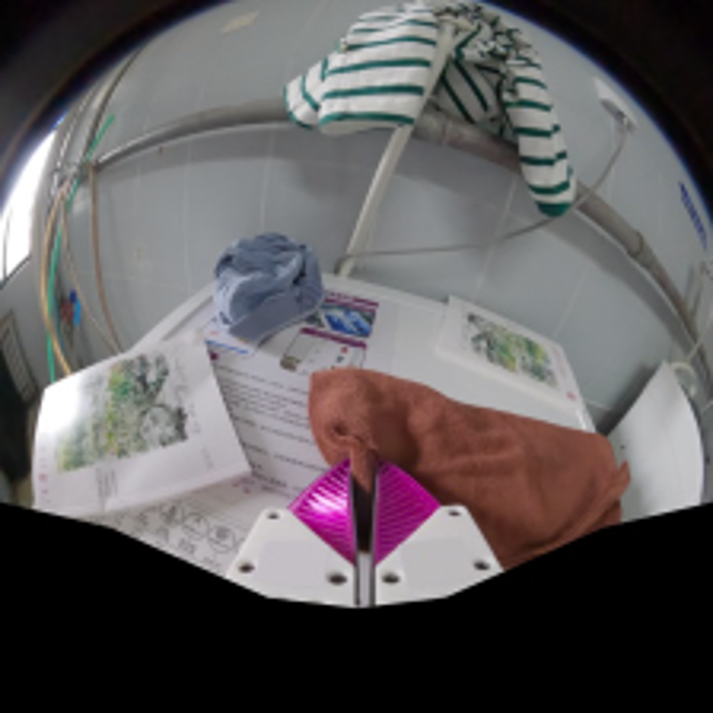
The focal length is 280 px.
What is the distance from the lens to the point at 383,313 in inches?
15.18

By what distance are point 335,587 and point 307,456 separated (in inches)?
5.72

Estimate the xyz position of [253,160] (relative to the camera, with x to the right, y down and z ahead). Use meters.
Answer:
(-0.184, -0.344, 0.375)

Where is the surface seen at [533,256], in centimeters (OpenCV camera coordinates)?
(30.1, -17.0, 38.4)

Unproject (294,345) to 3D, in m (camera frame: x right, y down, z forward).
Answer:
(-0.068, -0.011, 0.297)

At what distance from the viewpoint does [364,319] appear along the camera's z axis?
364 mm

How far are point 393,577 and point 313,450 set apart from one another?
14.7 centimetres

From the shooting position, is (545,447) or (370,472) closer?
(370,472)

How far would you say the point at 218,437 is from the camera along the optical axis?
0.597 feet

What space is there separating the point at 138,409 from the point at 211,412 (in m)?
0.072

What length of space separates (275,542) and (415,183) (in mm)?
452

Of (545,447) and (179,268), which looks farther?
(179,268)

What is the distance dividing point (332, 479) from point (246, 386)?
0.147 metres

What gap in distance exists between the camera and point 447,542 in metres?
0.075

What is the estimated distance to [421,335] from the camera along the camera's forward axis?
36.2 cm

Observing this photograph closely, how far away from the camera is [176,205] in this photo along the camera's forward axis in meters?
0.438

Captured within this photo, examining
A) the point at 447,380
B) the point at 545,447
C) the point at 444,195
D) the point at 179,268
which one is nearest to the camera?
the point at 545,447

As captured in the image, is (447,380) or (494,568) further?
(447,380)

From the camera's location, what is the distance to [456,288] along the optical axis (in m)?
0.455

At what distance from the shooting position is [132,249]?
1.700ft

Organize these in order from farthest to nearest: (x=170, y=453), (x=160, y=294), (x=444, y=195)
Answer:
1. (x=160, y=294)
2. (x=444, y=195)
3. (x=170, y=453)

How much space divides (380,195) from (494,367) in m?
0.264

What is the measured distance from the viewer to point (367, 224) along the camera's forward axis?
0.362 meters
